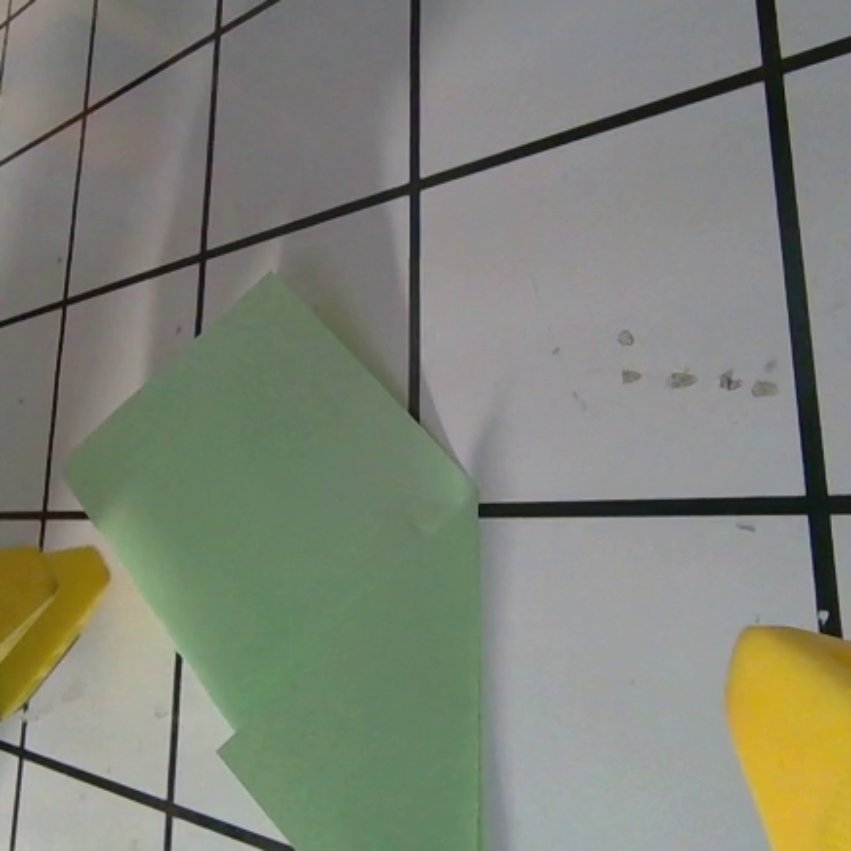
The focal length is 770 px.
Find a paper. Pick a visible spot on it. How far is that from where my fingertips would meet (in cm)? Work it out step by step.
Where the fingertips would meet: pixel (348, 675), depth ≈ 9.3 cm
Paper: pixel (313, 578), depth ≈ 22.4 cm
Forward = object depth − fingertip depth = 22.4 − 9.3 = 13.1 cm
Right of the fingertips ≈ -0.7 cm
Down from the fingertips ≈ 2.0 cm
Distance = √(forward² + right² + down²) = √(13.1² + (-0.7)² + 2.0²) = 13.3 cm
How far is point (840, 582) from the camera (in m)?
0.152
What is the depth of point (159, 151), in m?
0.336
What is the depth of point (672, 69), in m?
0.193
